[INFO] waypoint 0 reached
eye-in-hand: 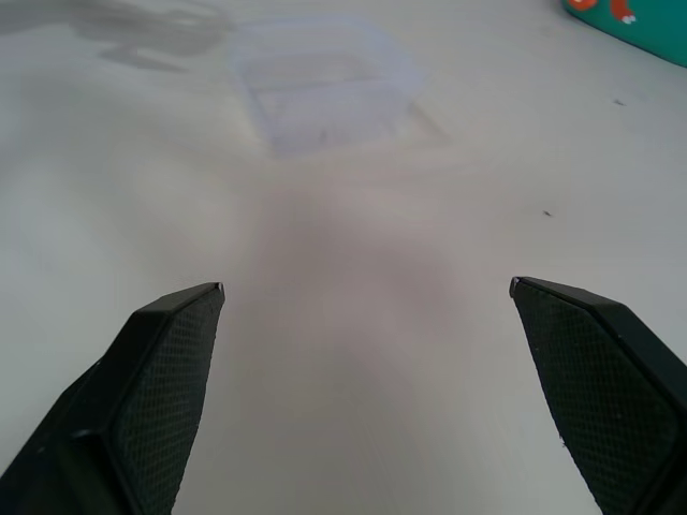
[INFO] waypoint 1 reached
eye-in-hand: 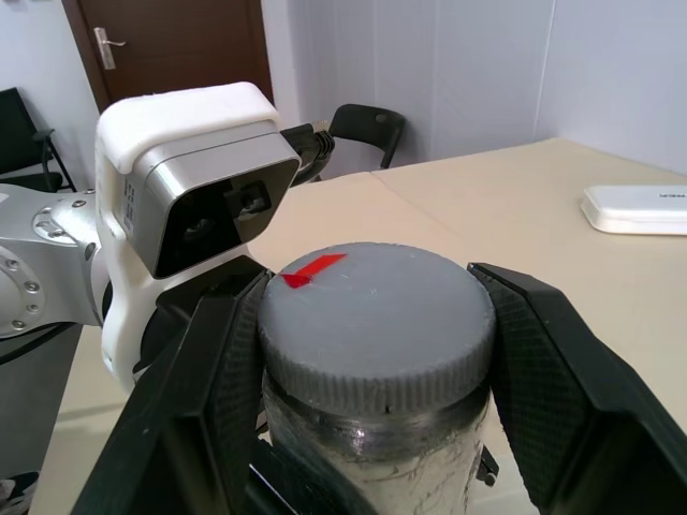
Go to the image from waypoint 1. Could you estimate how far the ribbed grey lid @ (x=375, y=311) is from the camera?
0.083 m
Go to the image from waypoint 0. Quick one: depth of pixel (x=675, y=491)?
0.057 m
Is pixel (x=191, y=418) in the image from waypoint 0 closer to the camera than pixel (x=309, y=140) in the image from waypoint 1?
yep
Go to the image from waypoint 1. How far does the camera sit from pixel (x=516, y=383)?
0.076 m
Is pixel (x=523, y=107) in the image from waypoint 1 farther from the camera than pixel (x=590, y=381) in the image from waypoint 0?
yep
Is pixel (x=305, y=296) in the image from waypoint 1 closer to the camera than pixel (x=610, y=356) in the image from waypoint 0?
nope
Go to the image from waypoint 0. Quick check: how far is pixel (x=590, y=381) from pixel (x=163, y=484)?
0.074 m
